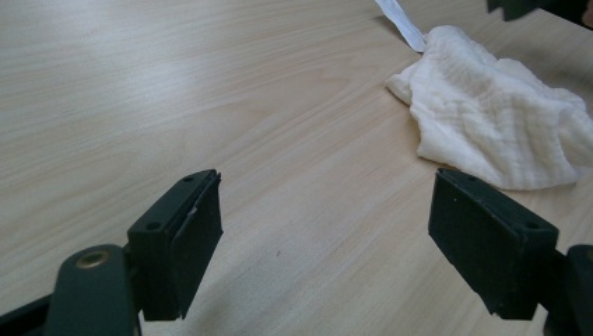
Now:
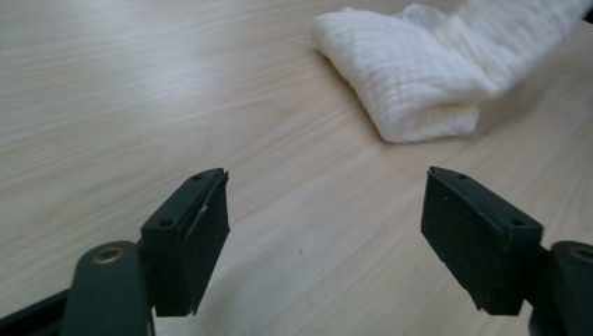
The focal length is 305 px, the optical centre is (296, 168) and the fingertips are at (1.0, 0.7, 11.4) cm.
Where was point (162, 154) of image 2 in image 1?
[134, 160]
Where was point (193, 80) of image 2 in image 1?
[166, 83]
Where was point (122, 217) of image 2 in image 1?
[91, 226]
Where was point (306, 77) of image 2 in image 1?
[283, 77]
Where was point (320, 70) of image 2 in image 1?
[298, 69]
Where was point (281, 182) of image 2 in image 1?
[259, 183]
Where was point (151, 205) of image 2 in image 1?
[124, 211]
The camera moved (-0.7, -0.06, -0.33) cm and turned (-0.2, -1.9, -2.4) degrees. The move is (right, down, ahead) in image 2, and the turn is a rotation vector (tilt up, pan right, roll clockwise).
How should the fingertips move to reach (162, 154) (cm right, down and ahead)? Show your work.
Match in image 1: (134, 160)
Lens distortion: small
Without the rotation = (134, 160) rotated by (0.2, 1.9, 2.4) degrees = (147, 153)
Parallax in x = 147 - 162 = -15 px
Pixels from centre = 147 - 296 = -149 px
Depth = (focal length * move right - pixels from centre * move ahead) / parallax = (305 * (-0.7) - (-149) * (-0.33)) / (-15) = (-213.5 - 49.17) / (-15) = -262.67 / (-15) = 17.5 cm
Right of the camera = (x - centre x) * depth / focal length = (162 - 296) * 17.5 / 305 = -7.7 cm
Down from the camera = (y - centre y) * depth / focal length = (154 - 168) * 17.5 / 305 = -0.8 cm
Offset = (right, down, depth) - fingertips = (-7.7, -0.8, 17.5) - (1.0, 0.7, 11.4) = (-8.7, -1.5, 6.1) cm
Between the fingers? no
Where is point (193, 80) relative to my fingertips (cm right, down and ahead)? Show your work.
Match in image 1: (166, 83)
Lens distortion: small
Without the rotation = (166, 83) rotated by (0.2, 1.9, 2.4) degrees = (181, 78)
Parallax in x = 181 - 193 = -12 px
Pixels from centre = 181 - 296 = -115 px
Depth = (focal length * move right - pixels from centre * move ahead) / parallax = (305 * (-0.7) - (-115) * (-0.33)) / (-12) = (-213.5 - 37.95) / (-12) = -251.45 / (-12) = 21.0 cm
Right of the camera = (x - centre x) * depth / focal length = (193 - 296) * 21.0 / 305 = -7.1 cm
Down from the camera = (y - centre y) * depth / focal length = (80 - 168) * 21.0 / 305 = -6.1 cm
Offset = (right, down, depth) - fingertips = (-7.1, -6.1, 21.0) - (1.0, 0.7, 11.4) = (-8.1, -6.8, 9.6) cm
Between the fingers? no
